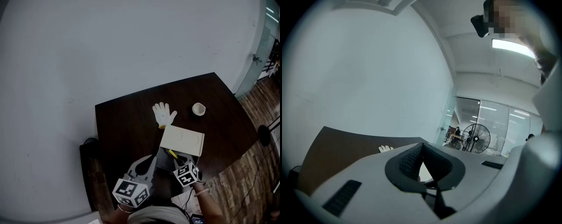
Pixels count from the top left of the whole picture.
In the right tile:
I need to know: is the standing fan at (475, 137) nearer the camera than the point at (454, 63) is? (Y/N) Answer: Y
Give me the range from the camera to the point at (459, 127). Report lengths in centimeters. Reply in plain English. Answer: The camera is separated from the point at (459, 127) by 269.0 cm.
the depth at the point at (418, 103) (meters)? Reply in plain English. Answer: In this image, the depth of the point at (418, 103) is roughly 0.985 m.
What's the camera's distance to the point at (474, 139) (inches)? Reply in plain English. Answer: The distance from the camera to the point at (474, 139) is 61.3 in.
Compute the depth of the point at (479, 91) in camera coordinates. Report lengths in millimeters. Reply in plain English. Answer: The point at (479, 91) lies at roughly 2127 mm from the camera.
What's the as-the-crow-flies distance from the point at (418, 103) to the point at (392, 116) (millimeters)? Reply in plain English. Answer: The actual distance between the point at (418, 103) and the point at (392, 116) is close to 437 mm.
